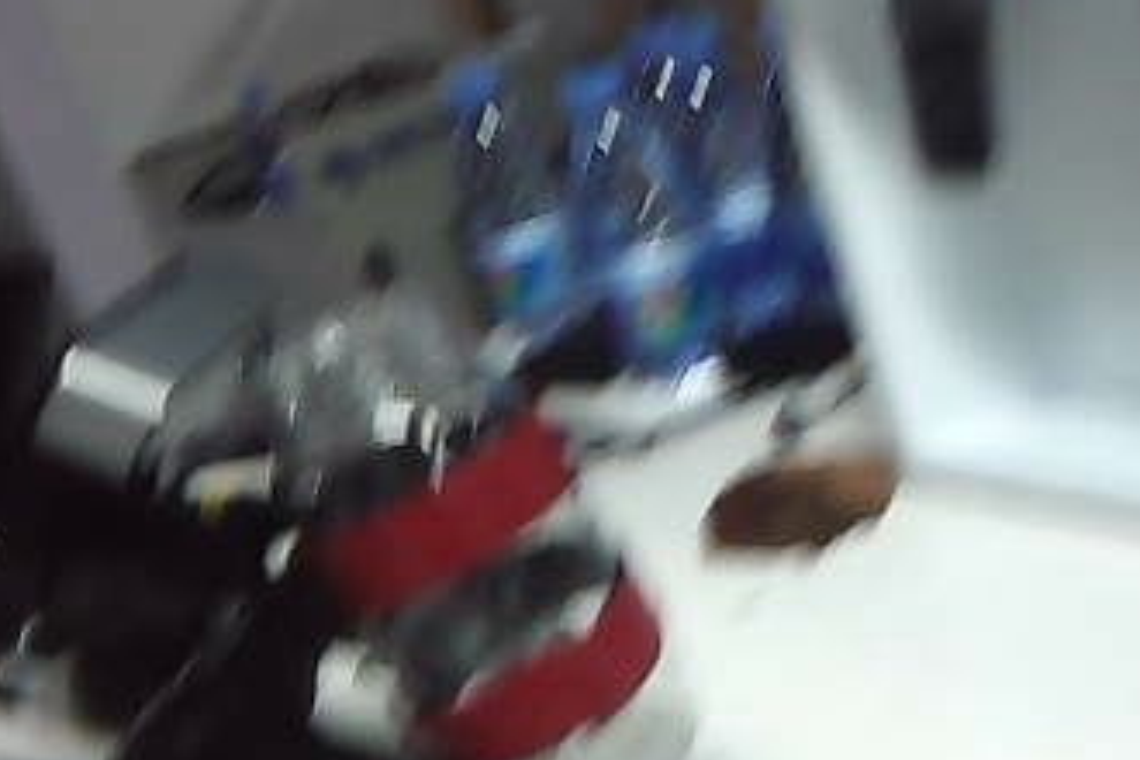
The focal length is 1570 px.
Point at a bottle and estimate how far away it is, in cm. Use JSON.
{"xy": [509, 188], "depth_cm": 90.3}
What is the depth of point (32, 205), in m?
2.394
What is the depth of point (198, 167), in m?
2.226
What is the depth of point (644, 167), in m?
0.767
